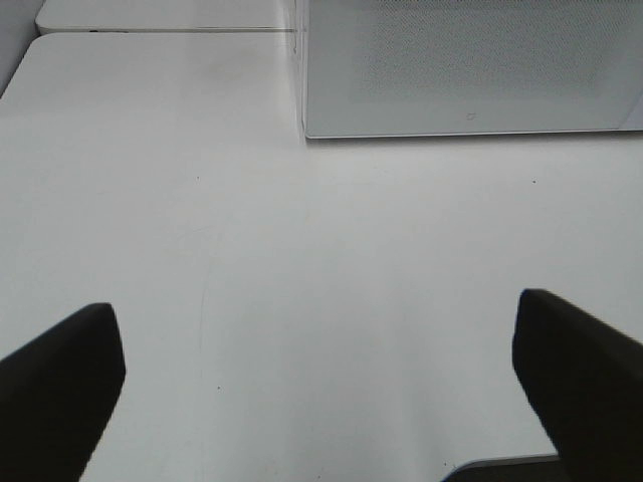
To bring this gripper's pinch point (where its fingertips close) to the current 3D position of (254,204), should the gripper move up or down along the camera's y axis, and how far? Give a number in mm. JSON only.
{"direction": "up", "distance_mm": 46}

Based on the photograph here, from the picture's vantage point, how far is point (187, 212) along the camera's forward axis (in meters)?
0.472

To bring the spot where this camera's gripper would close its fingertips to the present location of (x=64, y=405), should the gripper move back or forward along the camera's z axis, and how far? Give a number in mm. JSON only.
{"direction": "back", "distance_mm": 24}

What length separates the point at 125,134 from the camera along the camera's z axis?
1.780 ft

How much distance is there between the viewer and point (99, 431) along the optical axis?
111mm

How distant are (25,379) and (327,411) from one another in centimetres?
29.7

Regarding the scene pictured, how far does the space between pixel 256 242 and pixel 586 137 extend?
0.391 meters

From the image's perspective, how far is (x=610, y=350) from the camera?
0.292ft

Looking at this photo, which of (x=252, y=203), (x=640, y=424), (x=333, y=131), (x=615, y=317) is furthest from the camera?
(x=333, y=131)

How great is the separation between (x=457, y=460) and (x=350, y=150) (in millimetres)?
316

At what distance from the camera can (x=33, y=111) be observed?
56.1cm

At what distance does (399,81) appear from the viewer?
1.585 ft

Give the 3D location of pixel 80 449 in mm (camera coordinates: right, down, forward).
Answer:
(-49, 47, 102)

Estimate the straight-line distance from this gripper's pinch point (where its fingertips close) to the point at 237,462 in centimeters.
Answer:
25.4

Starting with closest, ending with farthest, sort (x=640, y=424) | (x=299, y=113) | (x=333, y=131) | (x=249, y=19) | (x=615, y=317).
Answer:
(x=640, y=424), (x=615, y=317), (x=333, y=131), (x=299, y=113), (x=249, y=19)

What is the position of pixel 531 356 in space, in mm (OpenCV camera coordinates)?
(48, 32, 114)

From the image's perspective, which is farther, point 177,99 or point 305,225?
point 177,99

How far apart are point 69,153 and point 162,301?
0.219 metres

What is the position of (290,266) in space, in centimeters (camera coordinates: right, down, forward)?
(-2.5, 4.2, 43.6)

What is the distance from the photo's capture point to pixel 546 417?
0.361 ft

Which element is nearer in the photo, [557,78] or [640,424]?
[640,424]

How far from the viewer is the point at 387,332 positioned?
397 mm

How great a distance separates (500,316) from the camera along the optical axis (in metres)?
0.409

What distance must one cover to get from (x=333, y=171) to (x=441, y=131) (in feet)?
0.415

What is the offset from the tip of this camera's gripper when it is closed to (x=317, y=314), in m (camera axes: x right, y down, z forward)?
(-0.001, 0.047, 0.285)

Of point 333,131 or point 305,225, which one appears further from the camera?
point 333,131

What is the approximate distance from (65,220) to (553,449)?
1.446 ft
